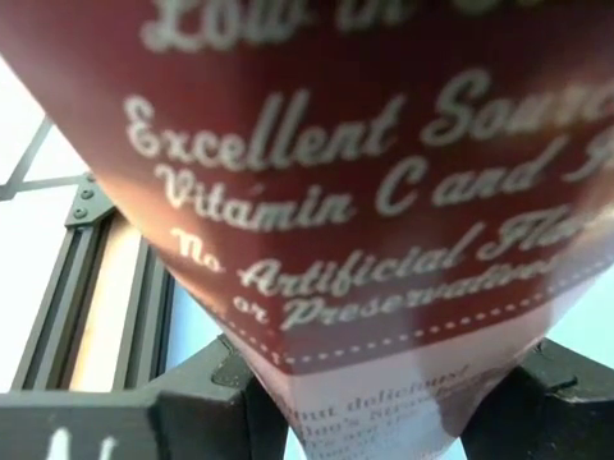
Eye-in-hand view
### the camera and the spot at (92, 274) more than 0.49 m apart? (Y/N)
N.

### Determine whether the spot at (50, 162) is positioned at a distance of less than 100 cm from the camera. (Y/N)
N.

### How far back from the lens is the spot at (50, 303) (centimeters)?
26.4 cm.

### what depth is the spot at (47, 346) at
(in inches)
9.7 in.

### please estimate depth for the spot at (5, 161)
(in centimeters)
184.6 cm.

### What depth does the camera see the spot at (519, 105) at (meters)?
0.035 m.

